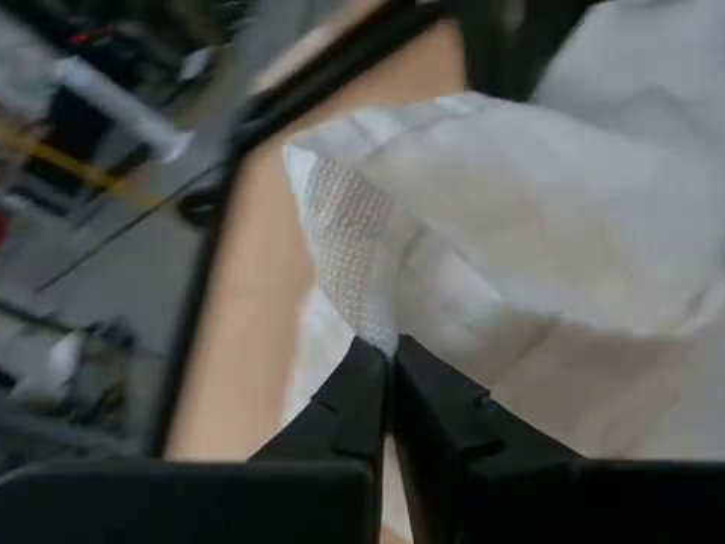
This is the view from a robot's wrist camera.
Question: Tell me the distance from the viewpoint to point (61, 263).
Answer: around 4.34 m

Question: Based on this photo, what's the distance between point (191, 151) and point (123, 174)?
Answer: around 1.44 m

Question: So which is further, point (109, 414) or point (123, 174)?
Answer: point (123, 174)

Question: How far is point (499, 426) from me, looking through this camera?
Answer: around 0.06 m

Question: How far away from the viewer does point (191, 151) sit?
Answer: around 3.75 m

